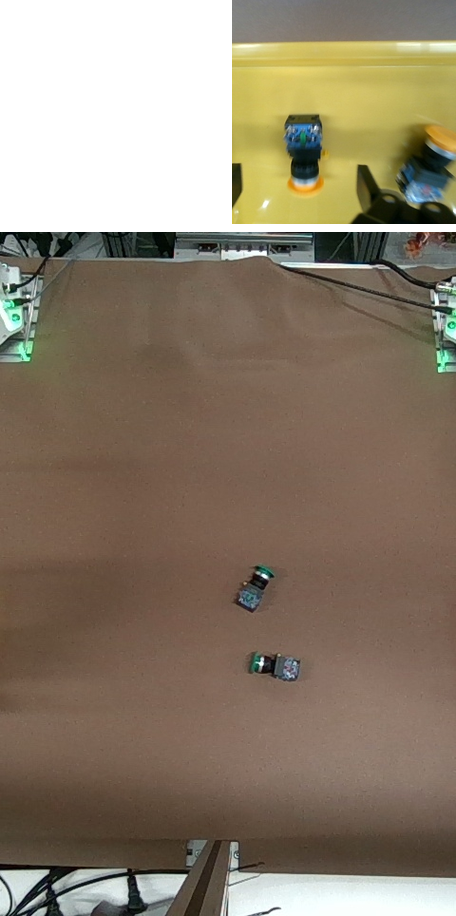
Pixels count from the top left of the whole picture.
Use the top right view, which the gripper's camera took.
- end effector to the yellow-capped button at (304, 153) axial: 3.8 cm
